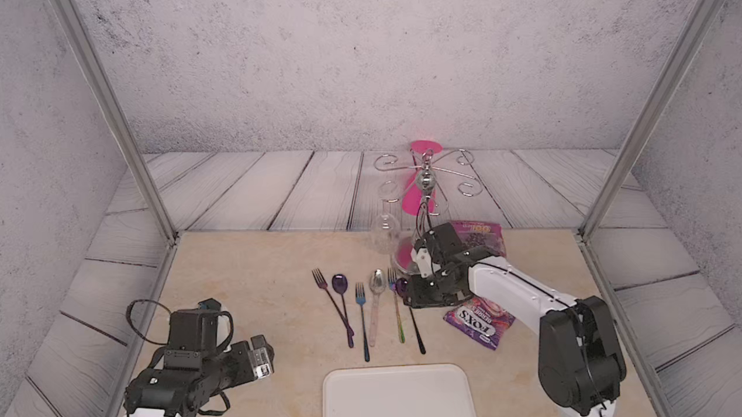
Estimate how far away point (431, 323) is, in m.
1.043
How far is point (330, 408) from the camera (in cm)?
90.4
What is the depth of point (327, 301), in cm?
108.5
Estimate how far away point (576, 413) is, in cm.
57.4
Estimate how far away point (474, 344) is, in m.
1.014
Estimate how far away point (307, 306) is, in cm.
107.5
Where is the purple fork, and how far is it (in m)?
(318, 276), 1.129 m
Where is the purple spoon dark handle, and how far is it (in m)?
(340, 282), 1.109 m
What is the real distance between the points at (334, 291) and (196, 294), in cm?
34.8
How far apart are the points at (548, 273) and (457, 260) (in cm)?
50.5
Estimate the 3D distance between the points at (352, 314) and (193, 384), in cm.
55.0
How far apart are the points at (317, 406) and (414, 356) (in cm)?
23.9
